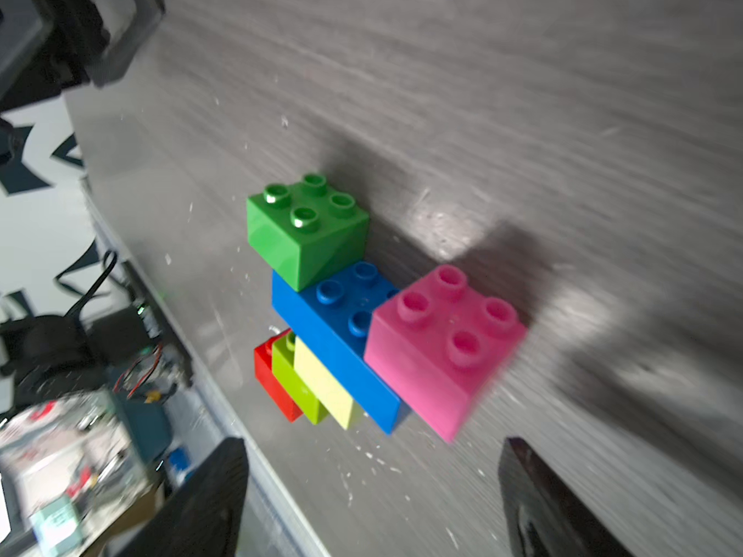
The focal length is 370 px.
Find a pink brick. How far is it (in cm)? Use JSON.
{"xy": [446, 334], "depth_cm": 9.7}
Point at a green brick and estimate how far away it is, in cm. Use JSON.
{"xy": [307, 222], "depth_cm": 12.1}
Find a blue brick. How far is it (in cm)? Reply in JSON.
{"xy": [325, 311], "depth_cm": 12.3}
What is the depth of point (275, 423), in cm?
30.4
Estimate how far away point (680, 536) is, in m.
0.09
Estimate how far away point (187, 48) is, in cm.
19.6
